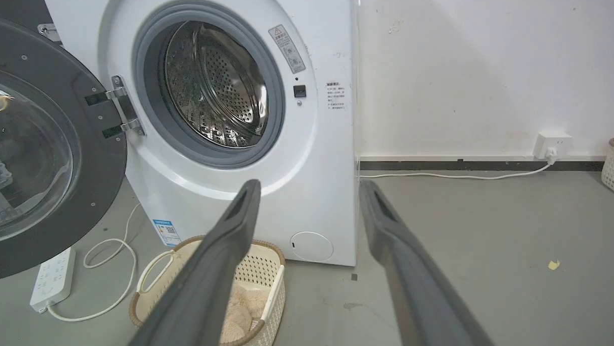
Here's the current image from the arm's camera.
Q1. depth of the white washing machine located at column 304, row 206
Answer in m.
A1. 0.578 m.

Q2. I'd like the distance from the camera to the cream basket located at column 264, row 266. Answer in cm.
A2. 61.7 cm.

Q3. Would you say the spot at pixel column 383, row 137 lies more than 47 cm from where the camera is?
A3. Yes.

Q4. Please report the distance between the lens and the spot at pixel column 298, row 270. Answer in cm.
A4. 70.4 cm.

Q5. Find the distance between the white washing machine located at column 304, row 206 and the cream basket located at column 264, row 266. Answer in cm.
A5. 19.0 cm.

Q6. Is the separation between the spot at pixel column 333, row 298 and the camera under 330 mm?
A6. No.

